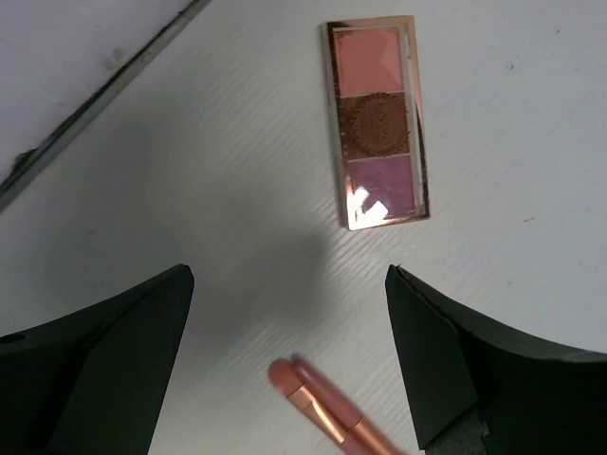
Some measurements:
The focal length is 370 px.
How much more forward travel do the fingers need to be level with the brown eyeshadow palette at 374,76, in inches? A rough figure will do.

It's 4 in.

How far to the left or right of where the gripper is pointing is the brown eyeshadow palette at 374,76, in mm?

Should be 41 mm to the right.

